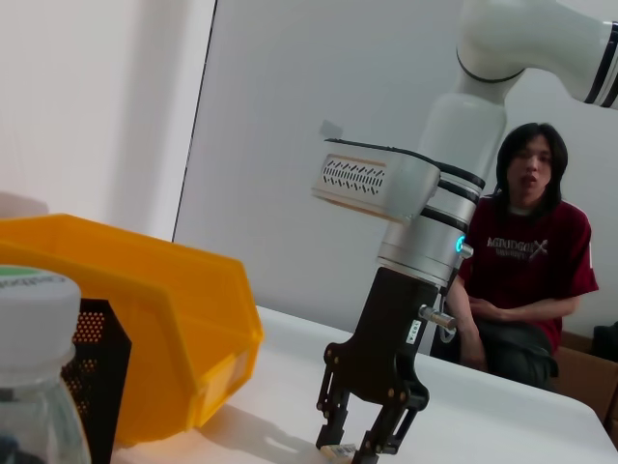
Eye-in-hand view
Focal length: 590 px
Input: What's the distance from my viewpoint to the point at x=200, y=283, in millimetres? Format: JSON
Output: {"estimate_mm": 512}
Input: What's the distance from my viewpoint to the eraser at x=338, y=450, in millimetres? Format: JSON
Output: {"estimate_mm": 453}
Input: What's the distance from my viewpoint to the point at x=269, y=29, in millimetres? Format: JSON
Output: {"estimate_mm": 829}
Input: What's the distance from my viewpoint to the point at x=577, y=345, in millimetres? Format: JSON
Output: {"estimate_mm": 2641}
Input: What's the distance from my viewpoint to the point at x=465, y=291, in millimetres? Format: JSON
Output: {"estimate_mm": 2176}
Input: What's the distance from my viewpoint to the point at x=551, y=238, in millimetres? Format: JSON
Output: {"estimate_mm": 2071}
